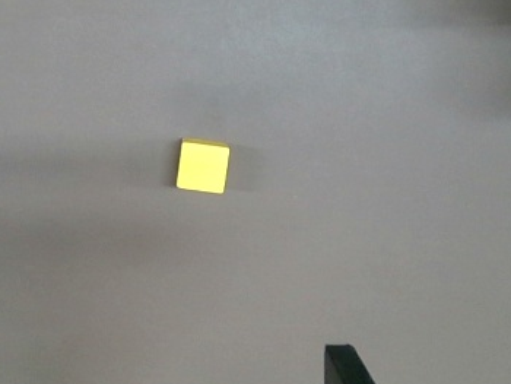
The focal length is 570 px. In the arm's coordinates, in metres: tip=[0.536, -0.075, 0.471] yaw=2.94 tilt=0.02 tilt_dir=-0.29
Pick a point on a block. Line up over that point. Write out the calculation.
Block: pixel (203, 168)
Going straight down, the gripper lands at: (191, 161)
Error right in the image ≈ 0.013 m
Error up in the image ≈ -0.008 m
Image right, in the arm's axes = (cos(yaw), sin(yaw)) = (cos(2.94), sin(2.94)) = (-0.980, 0.200)
Image up, in the arm's axes = (-sin(yaw), cos(yaw)) = (-0.200, -0.980)
Move = error right × image right + error up × image up = 0.013 × (-0.980, 0.200) + (-0.008) × (-0.200, -0.980) = (-0.011, 0.010) m
New position = tip + move = (0.536, -0.075) + (-0.011, 0.010) = (0.525, -0.065) m
Length of the move = √((-0.011)² + 0.010²) = 0.015 m
Lined up to begin with (within 0.02 m)? 0.015 < 0.02, so yes
